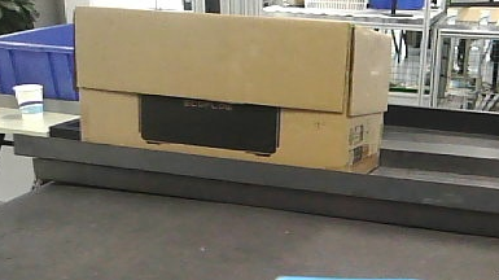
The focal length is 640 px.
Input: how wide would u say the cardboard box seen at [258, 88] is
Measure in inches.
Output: 8.4 inches
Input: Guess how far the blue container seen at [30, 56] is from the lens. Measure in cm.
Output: 171.4 centimeters.
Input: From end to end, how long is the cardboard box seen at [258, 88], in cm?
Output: I make the cardboard box seen at [258, 88] about 50.7 centimeters.
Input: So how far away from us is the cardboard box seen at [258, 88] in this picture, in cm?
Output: The camera is 97.2 centimeters from the cardboard box seen at [258, 88].
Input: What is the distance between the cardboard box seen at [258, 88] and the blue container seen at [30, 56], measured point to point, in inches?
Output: Straight line: 41.2 inches.
